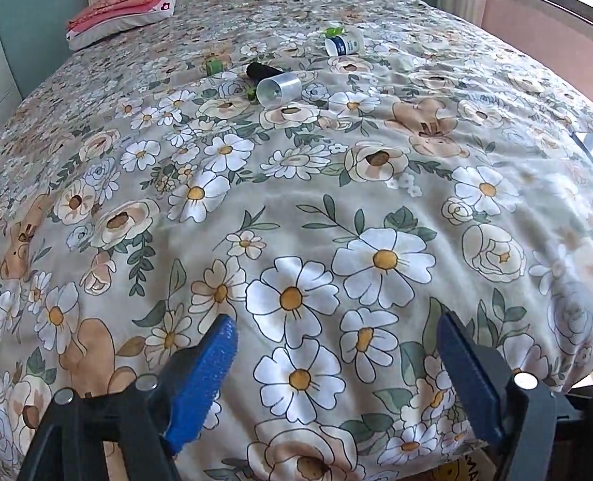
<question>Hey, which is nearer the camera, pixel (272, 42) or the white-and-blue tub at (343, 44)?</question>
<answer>The white-and-blue tub at (343, 44).</answer>
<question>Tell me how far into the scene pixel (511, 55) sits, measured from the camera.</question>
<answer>580 mm.</answer>
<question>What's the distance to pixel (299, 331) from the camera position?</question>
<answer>226 mm.</answer>
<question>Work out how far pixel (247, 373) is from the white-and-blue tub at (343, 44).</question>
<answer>575 mm.</answer>
